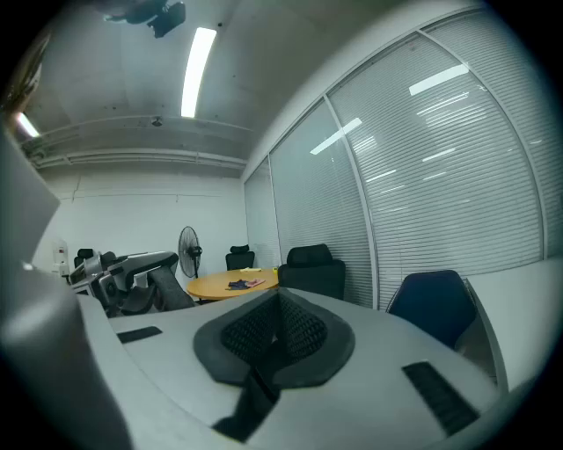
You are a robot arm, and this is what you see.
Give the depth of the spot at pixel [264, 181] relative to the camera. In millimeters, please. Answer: 1907
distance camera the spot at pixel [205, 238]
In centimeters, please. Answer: 217.7
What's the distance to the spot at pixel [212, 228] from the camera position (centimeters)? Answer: 227.0
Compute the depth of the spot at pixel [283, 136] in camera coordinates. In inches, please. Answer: 58.9
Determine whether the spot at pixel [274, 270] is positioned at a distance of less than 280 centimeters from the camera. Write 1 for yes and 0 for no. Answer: 1
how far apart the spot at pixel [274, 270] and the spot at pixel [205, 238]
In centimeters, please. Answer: 153.0
